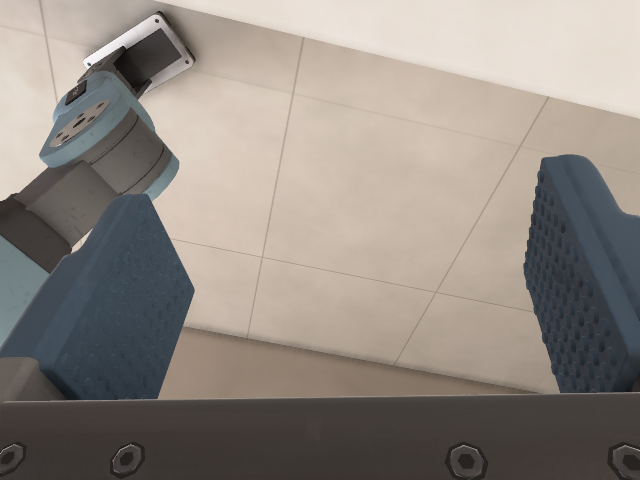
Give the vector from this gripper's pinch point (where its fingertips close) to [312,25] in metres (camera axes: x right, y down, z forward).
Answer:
(-0.009, -0.092, 0.086)

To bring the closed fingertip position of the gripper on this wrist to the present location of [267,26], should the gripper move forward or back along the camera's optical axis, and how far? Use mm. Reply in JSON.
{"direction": "forward", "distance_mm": 91}

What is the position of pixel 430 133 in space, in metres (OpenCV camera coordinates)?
(0.262, -0.252, 1.172)

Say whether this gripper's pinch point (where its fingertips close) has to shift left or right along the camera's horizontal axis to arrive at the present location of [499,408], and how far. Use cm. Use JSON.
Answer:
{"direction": "right", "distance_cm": 1.7}

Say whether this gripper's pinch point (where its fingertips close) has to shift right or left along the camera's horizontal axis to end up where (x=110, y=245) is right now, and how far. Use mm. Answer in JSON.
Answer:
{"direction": "left", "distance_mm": 53}

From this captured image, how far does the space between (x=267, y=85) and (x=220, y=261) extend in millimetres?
610

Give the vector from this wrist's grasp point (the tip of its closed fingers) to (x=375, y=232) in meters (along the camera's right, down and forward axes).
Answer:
(0.151, -0.019, 1.266)

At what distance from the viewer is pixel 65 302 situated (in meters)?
0.10

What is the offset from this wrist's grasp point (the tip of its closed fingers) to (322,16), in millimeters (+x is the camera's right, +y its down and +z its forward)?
(-5, -95, 83)

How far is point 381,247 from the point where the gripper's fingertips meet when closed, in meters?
1.31

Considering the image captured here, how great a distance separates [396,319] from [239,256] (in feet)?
1.85

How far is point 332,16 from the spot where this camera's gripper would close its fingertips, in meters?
0.13

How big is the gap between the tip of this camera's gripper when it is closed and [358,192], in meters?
1.19

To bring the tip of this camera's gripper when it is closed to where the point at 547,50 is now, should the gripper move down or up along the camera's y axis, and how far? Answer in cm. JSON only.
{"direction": "up", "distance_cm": 8.1}

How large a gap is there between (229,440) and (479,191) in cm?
129.0

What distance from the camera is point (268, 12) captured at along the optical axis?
0.21 m

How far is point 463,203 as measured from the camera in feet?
4.28

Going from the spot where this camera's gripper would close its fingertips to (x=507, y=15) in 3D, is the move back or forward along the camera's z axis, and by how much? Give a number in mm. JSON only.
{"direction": "forward", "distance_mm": 77}

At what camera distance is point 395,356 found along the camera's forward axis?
5.896ft

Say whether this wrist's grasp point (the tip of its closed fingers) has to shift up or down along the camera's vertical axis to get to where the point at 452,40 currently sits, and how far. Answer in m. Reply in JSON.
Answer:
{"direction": "up", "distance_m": 0.086}
